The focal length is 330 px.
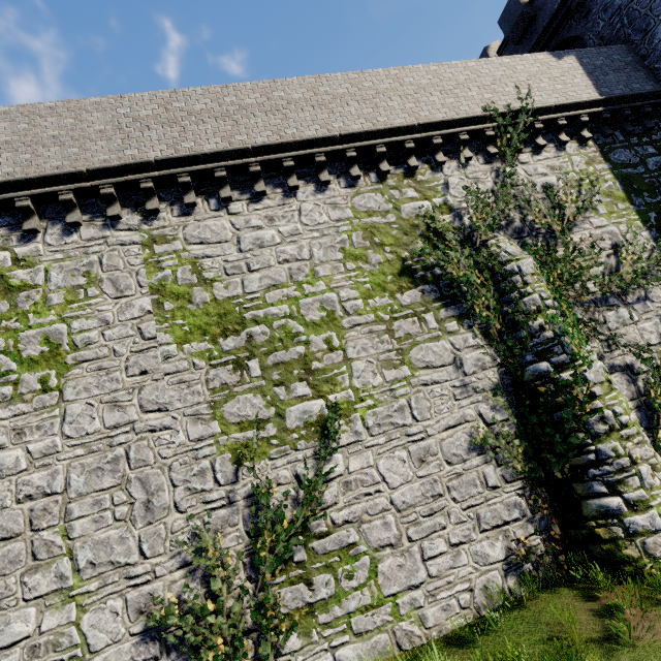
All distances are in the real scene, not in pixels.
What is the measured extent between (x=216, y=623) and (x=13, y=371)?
7162mm

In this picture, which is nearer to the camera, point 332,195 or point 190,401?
point 190,401

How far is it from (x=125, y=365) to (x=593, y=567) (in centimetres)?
1160

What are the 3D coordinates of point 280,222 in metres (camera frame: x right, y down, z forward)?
(-1.46, -3.15, 9.66)

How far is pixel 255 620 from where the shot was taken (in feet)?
22.7

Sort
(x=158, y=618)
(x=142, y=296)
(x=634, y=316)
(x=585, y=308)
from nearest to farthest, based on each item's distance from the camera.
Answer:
(x=158, y=618), (x=142, y=296), (x=585, y=308), (x=634, y=316)

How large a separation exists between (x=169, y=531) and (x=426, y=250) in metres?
9.42

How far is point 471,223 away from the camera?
1048cm

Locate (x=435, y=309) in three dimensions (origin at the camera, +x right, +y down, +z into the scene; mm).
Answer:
(3003, -607, 9469)

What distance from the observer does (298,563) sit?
24.0 feet

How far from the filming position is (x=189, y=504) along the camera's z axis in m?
7.37

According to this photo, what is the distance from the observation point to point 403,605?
24.0ft

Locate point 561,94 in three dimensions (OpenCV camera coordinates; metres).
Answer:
(8.36, -8.55, 11.98)

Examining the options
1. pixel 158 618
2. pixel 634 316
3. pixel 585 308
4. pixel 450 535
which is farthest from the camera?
pixel 634 316

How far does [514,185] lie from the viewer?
35.1ft

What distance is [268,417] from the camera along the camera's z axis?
8.09 metres

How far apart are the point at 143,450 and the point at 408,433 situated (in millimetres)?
6322

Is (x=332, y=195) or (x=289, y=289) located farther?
(x=332, y=195)

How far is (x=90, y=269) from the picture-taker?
8.59m

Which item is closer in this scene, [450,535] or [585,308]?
[450,535]

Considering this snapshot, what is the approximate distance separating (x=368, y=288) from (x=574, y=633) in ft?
27.5

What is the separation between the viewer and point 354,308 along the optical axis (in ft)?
30.1

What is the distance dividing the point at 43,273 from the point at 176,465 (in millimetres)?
5962
